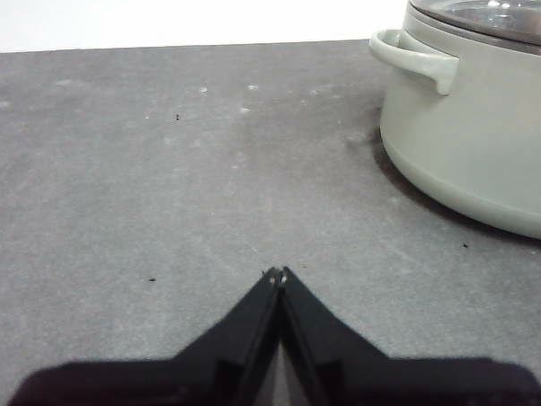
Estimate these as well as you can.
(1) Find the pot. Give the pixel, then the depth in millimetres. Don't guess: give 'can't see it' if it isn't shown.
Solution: (479, 134), 256 millimeters
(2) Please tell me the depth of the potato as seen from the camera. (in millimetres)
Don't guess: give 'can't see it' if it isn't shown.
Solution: can't see it
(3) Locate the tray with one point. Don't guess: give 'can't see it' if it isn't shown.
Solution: can't see it
